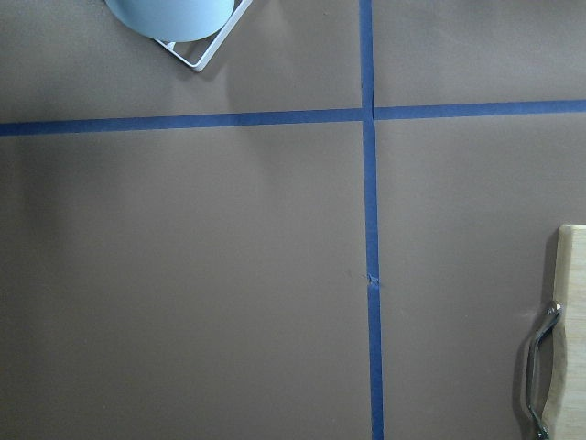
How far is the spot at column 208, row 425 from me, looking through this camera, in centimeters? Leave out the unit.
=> 35.4
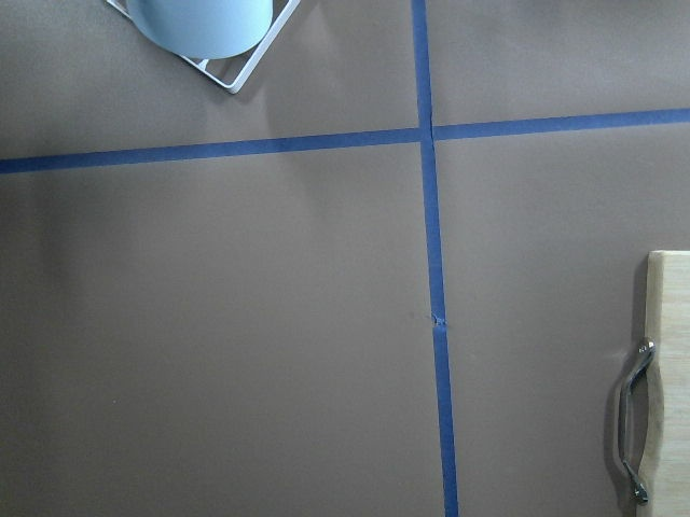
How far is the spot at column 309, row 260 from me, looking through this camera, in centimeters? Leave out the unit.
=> 35.7
